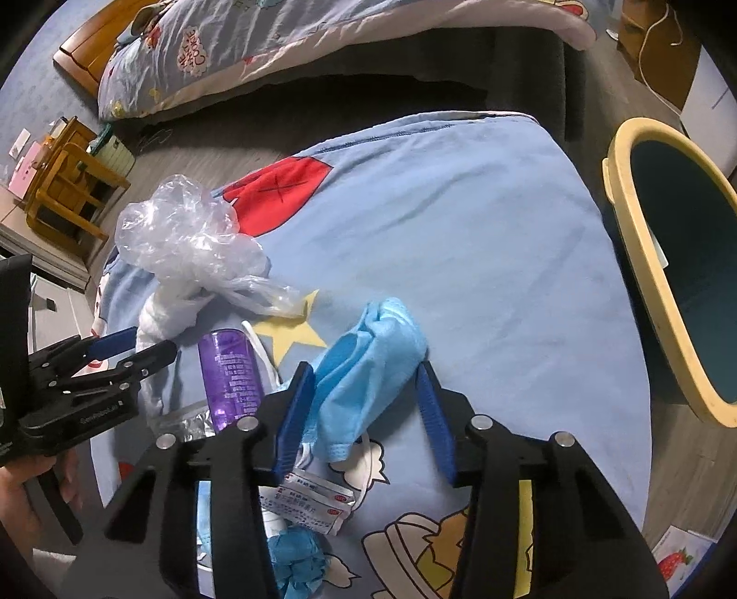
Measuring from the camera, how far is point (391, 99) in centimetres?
53.3

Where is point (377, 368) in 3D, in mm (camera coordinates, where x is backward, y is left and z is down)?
(-109, -5, 26)

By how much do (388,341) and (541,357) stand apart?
0.080m

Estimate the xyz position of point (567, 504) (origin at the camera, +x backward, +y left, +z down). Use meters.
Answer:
(-0.042, -0.049, 0.049)

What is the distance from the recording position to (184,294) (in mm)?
165

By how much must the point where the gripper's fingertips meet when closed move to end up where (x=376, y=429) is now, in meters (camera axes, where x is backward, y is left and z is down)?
(-0.005, -0.005, 0.028)

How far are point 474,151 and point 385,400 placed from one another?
0.164m

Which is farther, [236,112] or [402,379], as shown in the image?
[236,112]

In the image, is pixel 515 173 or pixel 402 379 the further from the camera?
pixel 515 173

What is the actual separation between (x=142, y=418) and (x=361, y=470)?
0.636ft

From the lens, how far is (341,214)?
0.578 feet

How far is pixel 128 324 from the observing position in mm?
208

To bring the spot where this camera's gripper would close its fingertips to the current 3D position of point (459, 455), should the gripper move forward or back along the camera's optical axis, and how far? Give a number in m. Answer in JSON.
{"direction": "back", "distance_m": 0.063}

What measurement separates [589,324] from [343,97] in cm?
71.8

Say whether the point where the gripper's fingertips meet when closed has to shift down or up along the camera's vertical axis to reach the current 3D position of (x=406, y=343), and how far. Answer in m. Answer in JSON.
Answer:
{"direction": "up", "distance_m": 0.020}

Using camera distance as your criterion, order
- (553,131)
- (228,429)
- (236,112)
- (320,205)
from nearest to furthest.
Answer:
1. (228,429)
2. (320,205)
3. (553,131)
4. (236,112)

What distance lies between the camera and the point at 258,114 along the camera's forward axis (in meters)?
0.659

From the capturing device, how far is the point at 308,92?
24.55 inches

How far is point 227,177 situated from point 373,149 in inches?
22.88

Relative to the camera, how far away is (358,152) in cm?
18.3

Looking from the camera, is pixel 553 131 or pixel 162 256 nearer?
pixel 162 256

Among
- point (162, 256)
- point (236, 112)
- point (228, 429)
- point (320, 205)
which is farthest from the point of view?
point (236, 112)

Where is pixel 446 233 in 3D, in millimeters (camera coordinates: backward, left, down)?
(-154, -47, -39)

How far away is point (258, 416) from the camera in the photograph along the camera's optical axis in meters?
0.081

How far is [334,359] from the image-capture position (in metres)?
0.117

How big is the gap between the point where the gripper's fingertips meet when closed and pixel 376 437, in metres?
0.033

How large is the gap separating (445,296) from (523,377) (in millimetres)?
59
